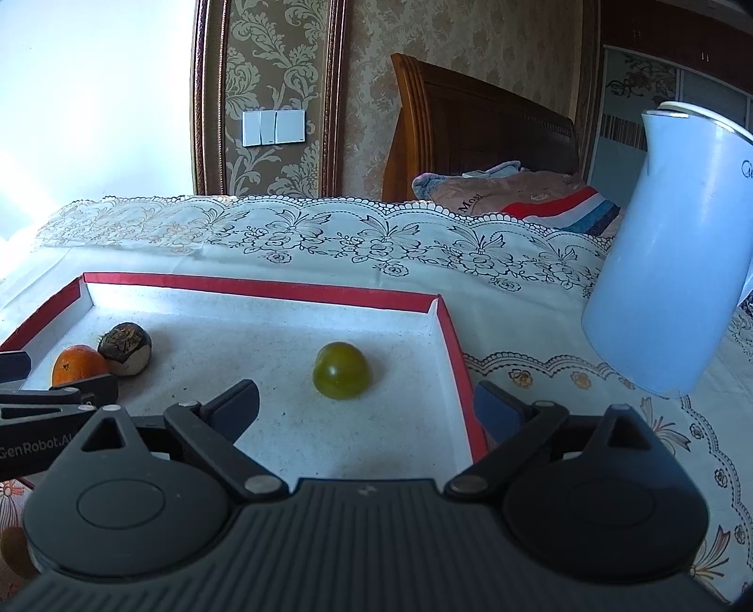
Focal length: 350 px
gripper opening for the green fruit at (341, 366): 3.3 cm
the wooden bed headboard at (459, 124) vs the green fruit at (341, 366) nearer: The green fruit
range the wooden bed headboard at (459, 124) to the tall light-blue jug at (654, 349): 113.0 cm
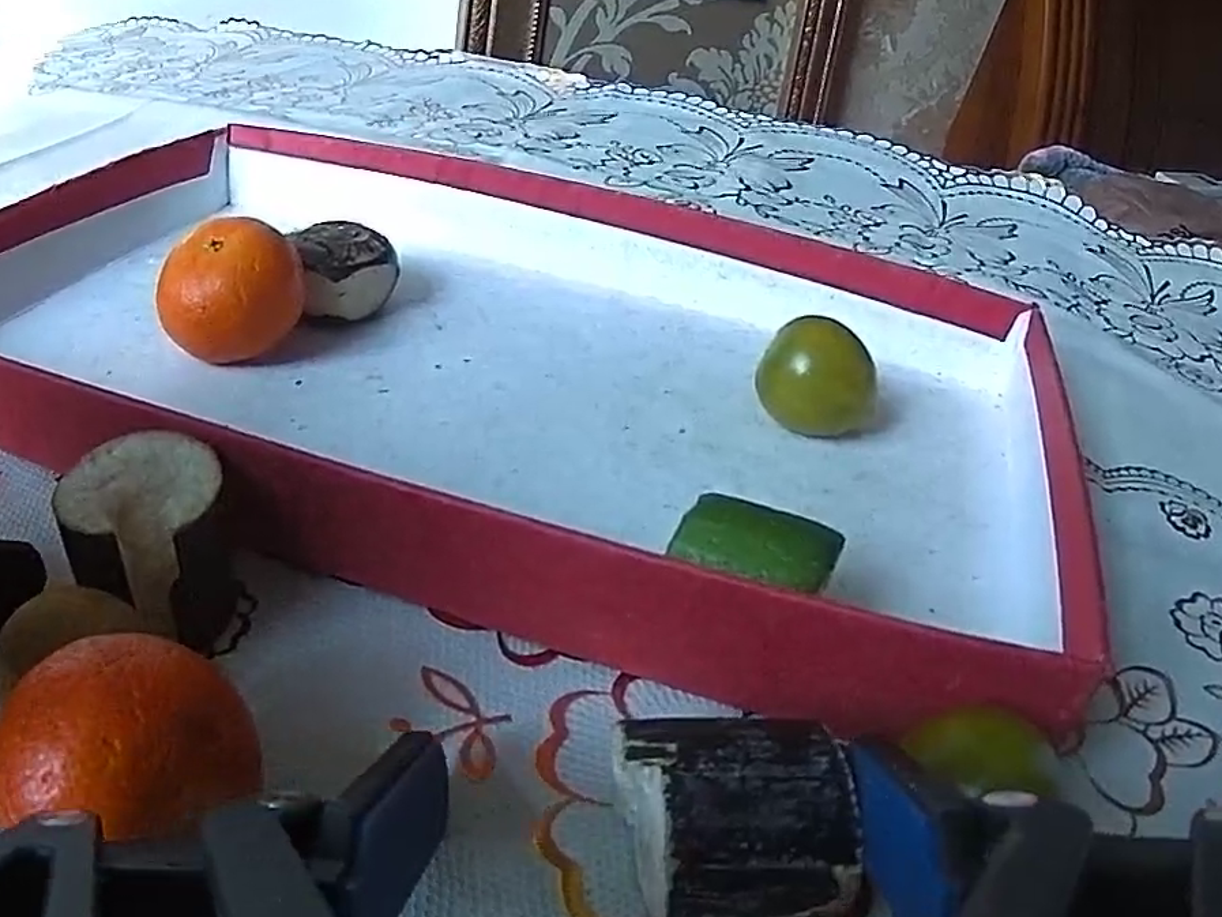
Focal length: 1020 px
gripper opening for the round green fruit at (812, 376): 3.3 cm
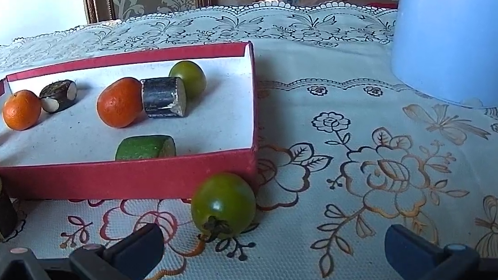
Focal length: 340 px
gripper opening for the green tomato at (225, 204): 3.3 cm
